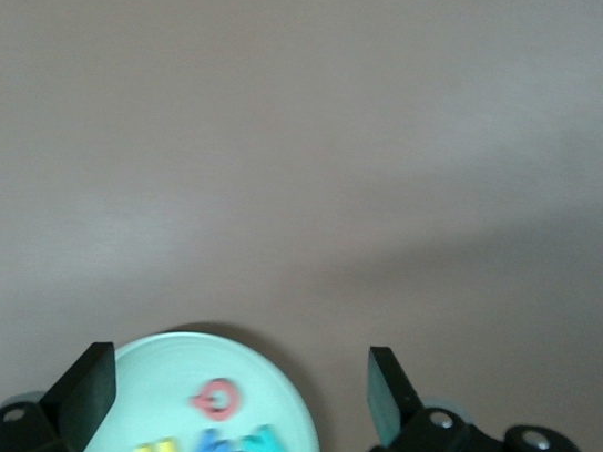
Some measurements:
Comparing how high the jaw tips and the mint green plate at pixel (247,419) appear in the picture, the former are higher.
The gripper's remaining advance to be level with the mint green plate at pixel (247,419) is 0.177 m.
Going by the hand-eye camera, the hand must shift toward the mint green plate down.
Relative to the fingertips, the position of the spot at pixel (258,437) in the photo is lower.
